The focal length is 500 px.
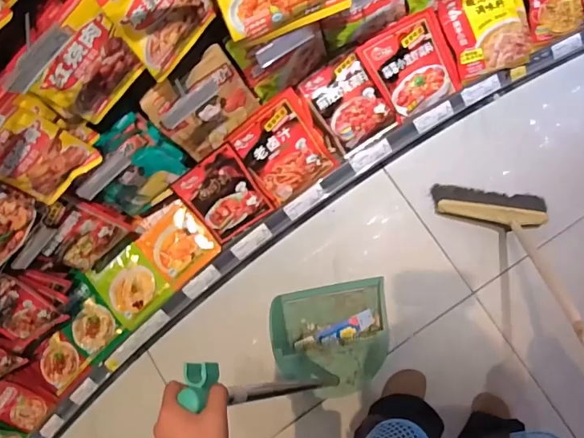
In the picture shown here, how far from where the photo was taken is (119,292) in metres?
1.139

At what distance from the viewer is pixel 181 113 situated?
780 mm

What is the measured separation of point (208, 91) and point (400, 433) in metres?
0.571

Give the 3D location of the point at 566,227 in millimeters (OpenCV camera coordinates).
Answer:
(645, 2, 1050)

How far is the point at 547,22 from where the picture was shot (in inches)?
38.74

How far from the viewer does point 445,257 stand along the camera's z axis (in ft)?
3.754

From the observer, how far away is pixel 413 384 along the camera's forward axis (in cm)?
105.1

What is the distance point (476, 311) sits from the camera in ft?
3.515

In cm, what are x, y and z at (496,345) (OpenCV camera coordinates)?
(46.5, 28.6, 103.0)

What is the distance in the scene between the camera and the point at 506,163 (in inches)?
45.00

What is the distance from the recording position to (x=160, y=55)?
0.702 metres

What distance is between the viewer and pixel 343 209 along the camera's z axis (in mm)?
1249

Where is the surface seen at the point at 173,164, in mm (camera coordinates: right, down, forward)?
(-237, -113, 955)
